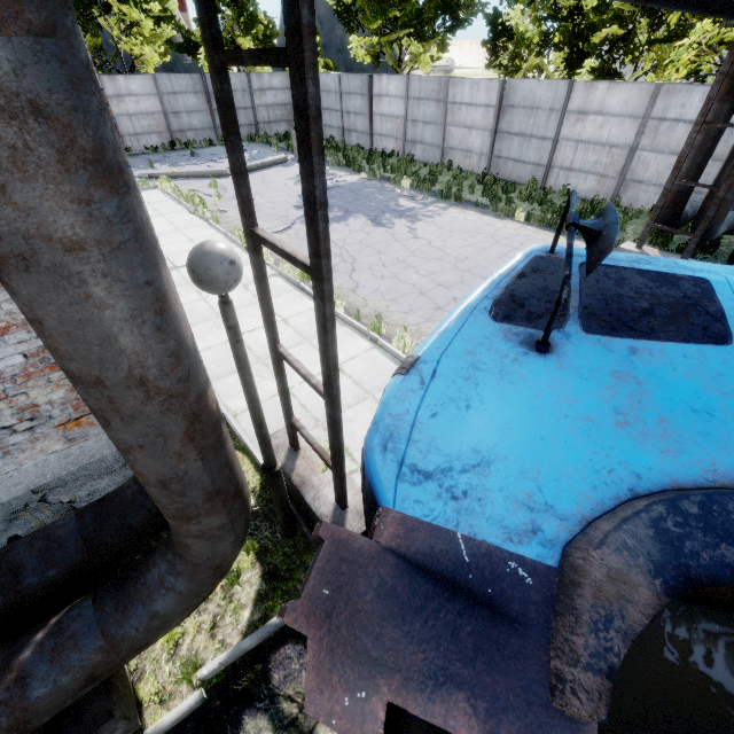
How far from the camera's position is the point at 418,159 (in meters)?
20.3

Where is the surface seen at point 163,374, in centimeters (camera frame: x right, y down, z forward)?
(-97, 4, 174)

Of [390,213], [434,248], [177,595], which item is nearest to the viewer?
[177,595]

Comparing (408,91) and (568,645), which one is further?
(408,91)

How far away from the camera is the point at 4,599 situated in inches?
110

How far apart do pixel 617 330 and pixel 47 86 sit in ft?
11.8

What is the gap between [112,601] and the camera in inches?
105

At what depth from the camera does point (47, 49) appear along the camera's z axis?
3.48ft

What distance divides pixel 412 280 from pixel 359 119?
1846 centimetres

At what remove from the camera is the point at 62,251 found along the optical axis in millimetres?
1276

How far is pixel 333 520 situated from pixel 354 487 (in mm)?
435

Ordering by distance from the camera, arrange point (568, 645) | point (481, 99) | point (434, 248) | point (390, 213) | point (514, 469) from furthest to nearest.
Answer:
point (481, 99) → point (390, 213) → point (434, 248) → point (514, 469) → point (568, 645)

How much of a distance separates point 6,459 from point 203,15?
4.08 metres

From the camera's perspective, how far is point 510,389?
5.67ft

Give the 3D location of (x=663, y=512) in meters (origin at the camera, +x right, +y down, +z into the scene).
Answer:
(1.03, 0.50, 1.28)

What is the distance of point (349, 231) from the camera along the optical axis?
39.6 feet

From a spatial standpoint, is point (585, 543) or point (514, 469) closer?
point (585, 543)

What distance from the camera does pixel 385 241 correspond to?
1137cm

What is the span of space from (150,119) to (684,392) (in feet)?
95.9

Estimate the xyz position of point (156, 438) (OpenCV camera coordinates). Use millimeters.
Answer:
(-1091, 372, 1903)

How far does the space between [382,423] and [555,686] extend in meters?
1.01

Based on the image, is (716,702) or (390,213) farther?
(390,213)

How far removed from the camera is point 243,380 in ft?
9.03
